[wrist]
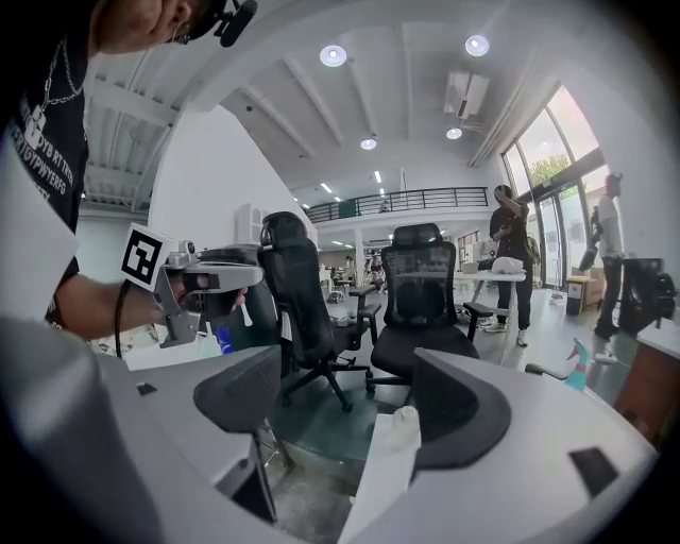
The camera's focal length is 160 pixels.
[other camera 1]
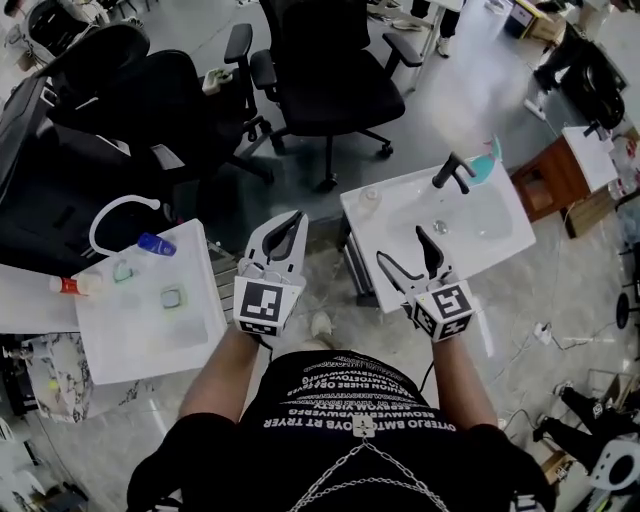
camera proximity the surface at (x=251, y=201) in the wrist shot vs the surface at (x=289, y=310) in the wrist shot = The surface at (x=289, y=310) in the wrist shot
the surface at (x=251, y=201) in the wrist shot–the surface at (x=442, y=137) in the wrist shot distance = 22.6 feet
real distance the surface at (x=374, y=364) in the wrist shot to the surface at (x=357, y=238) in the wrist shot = 18.8 feet
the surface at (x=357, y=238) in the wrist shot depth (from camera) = 20.1 feet
